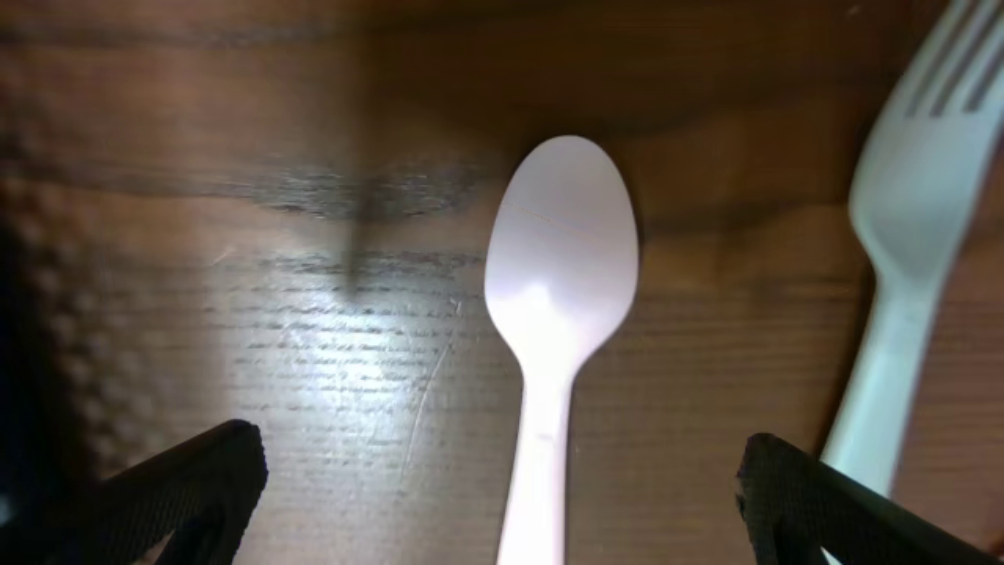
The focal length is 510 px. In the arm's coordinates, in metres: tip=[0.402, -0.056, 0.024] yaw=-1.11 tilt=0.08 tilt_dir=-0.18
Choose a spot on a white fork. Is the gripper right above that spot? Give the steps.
White fork: at (910, 236)
Where the gripper would land: (490, 368)
Offset right in the picture ≈ 0.096 m
Offset up in the picture ≈ 0.035 m
Picture right, in the arm's axes = (cos(yaw), sin(yaw)) = (cos(-1.11), sin(-1.11)) = (0.445, -0.896)
Picture up, in the arm's axes = (-sin(yaw), cos(yaw)) = (0.896, 0.445)
Move = offset right * picture right + offset up * picture up = 0.096 * (0.445, -0.896) + 0.035 * (0.896, 0.445) = (0.074, -0.070) m
New position = tip + move = (0.402, -0.056) + (0.074, -0.070) = (0.476, -0.126) m
Length of the move = sqrt(0.074^2 + (-0.070)^2) = 0.102 m
Lined up (within 0.02 m)? 0.102 >= 0.02, so no
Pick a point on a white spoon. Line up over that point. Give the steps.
White spoon: at (557, 283)
Where the gripper would land: (490, 368)
Offset right in the picture ≈ 0.016 m
Offset up in the picture ≈ 0.023 m
Picture right, in the arm's axes = (cos(yaw), sin(yaw)) = (cos(-1.11), sin(-1.11)) = (0.445, -0.896)
Picture up, in the arm's axes = (-sin(yaw), cos(yaw)) = (0.896, 0.445)
Move = offset right * picture right + offset up * picture up = 0.016 * (0.445, -0.896) + 0.023 * (0.896, 0.445) = (0.028, -0.004) m
New position = tip + move = (0.402, -0.056) + (0.028, -0.004) = (0.430, -0.060) m
Length of the move = sqrt(0.028^2 + (-0.004)^2) = 0.028 m
Lined up before moving (within 0.02 m)? 0.028 >= 0.02, so no
